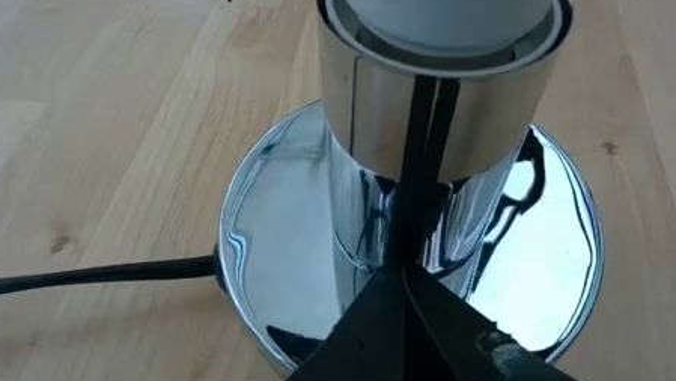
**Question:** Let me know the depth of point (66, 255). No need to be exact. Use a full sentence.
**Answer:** The image puts point (66, 255) at a depth of 6 inches.

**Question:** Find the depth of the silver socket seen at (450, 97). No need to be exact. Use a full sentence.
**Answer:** From the lens, the silver socket seen at (450, 97) is about 3 inches away.

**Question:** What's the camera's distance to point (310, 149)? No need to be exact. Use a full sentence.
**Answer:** Point (310, 149) sits 5 inches from the camera.

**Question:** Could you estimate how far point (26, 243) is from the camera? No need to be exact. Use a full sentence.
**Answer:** Looking through the camera, point (26, 243) is about 6 inches away.

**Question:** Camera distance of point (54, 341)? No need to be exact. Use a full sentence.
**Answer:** Measured from the camera, point (54, 341) is 5 inches away.

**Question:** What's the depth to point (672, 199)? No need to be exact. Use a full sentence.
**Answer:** The estimated depth of point (672, 199) from the camera is 6 inches.

